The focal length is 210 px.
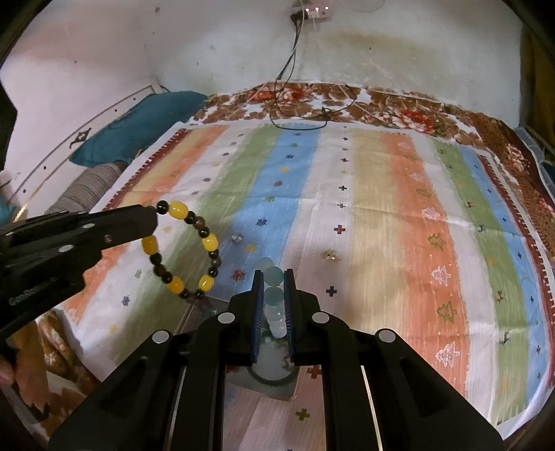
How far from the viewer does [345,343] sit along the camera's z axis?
63mm

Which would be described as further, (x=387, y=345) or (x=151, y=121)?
(x=151, y=121)

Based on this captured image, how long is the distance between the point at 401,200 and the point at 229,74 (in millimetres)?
1004

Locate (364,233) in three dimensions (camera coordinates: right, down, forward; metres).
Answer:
(0.149, 0.012, 0.340)

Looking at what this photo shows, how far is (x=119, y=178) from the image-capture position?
0.584 meters

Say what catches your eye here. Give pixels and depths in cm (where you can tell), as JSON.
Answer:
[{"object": "green bangle", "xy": [273, 374]}, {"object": "pale blue beaded bracelet", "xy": [273, 298]}, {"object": "tray", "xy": [242, 380], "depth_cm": 21.1}]

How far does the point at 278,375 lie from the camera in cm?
21.1

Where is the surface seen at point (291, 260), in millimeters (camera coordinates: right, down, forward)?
(23, 52, 326)

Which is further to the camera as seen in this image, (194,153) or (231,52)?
(231,52)

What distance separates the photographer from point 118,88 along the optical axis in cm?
72.9

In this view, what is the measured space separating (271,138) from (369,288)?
1.693ft

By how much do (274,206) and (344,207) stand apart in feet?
0.441

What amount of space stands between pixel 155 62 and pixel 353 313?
1.518 meters

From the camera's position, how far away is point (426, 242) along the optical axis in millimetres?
309

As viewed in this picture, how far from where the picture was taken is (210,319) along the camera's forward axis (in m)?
0.076

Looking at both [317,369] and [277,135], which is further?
[277,135]

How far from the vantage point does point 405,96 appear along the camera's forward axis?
2.210 feet

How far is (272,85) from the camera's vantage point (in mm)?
861
